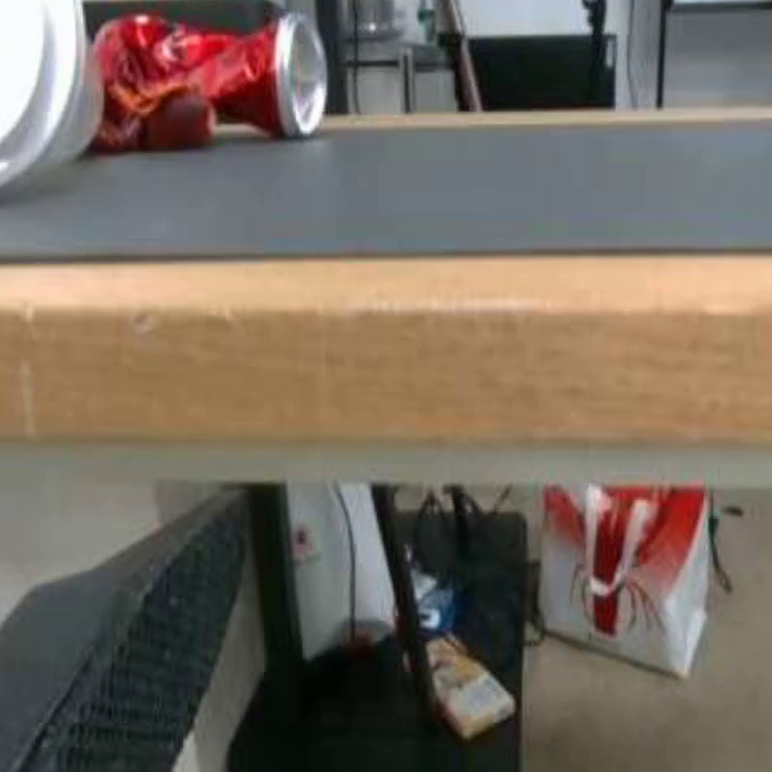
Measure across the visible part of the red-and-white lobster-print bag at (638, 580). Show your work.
True span: about 30.1 cm
Edges: (542, 576), (707, 583)
Apparent span = sqrt((707 - 542)^2 + (583 - 576)^2) = 165 px
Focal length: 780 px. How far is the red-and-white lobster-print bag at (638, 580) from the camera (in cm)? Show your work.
Distance from the camera = focal length * true span / apparent span = 780 * 30.1 / 165 = 142.3 cm
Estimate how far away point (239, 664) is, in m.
1.176
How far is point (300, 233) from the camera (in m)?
0.196
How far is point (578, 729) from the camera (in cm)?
129.0
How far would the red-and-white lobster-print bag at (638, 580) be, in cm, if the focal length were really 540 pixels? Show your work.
Distance from the camera = focal length * true span / apparent span = 540 * 30.1 / 165 = 98.5 cm
